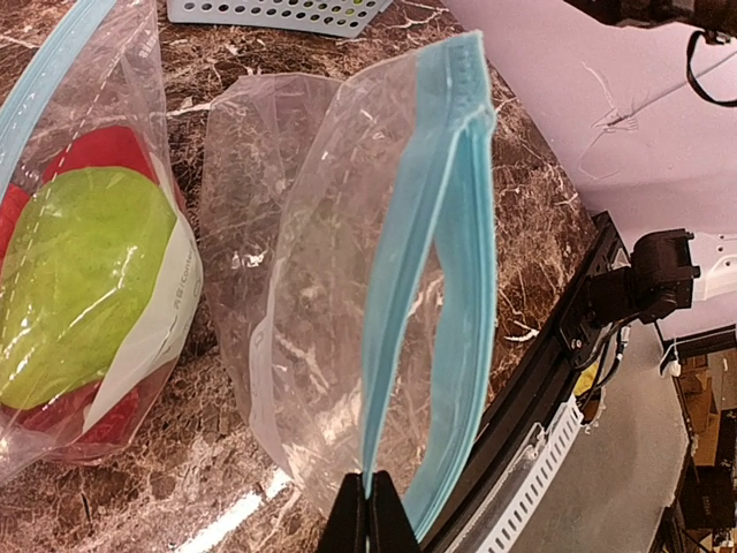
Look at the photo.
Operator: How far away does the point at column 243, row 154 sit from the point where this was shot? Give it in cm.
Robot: 26.6 centimetres from the camera.
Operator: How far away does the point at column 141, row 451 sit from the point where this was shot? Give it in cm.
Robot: 18.4 centimetres from the camera.
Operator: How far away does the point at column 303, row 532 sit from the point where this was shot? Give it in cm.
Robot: 21.4 centimetres from the camera.
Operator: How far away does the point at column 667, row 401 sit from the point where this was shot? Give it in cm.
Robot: 54.2 centimetres from the camera.
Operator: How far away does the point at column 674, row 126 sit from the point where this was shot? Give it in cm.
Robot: 42.3 centimetres from the camera.
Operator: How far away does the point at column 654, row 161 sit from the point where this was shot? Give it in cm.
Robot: 47.5 centimetres from the camera.
